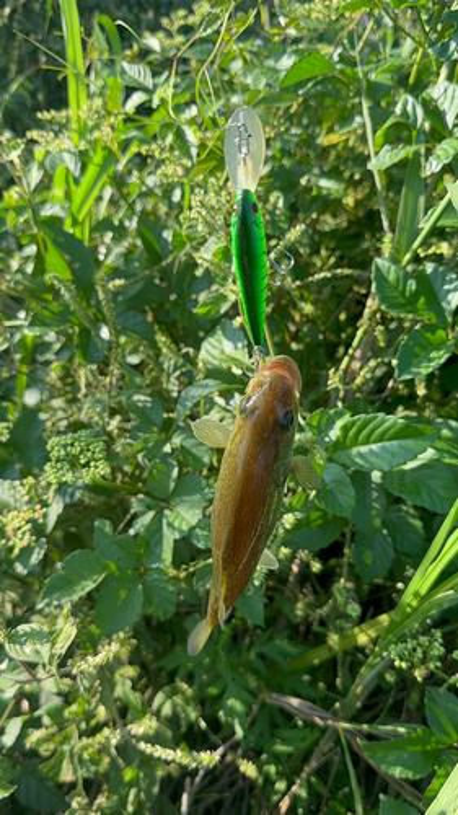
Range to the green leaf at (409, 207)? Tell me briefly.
Looks like 52.3 centimetres.
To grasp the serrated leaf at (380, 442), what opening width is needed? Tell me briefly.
Around 3.2 centimetres across.
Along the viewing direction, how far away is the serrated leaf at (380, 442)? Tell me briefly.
Roughly 45.1 centimetres from the viewpoint.
